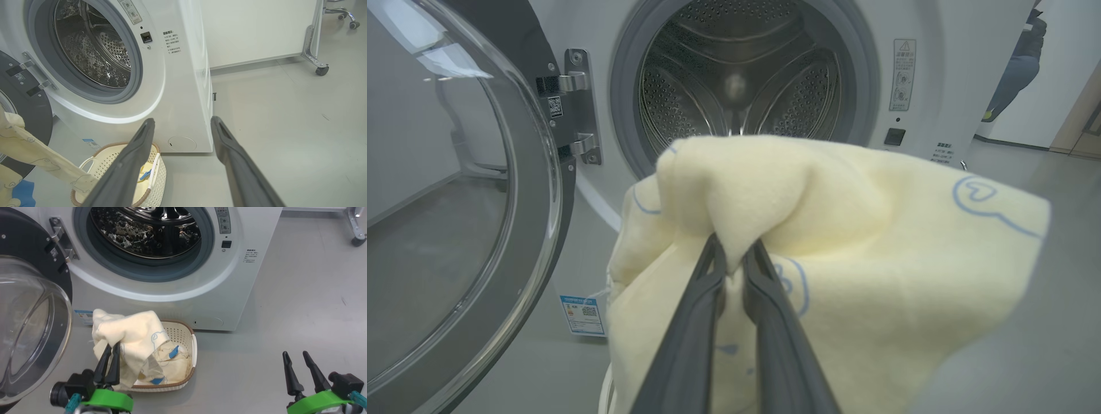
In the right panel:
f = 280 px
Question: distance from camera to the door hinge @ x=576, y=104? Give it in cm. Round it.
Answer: 33 cm

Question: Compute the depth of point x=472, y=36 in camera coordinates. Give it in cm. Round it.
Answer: 18 cm

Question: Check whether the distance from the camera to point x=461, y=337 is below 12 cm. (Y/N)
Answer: N

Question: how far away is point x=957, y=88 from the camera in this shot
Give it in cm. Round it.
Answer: 32 cm

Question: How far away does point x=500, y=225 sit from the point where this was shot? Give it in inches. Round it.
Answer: 10 in

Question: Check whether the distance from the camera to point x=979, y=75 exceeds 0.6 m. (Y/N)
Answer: N

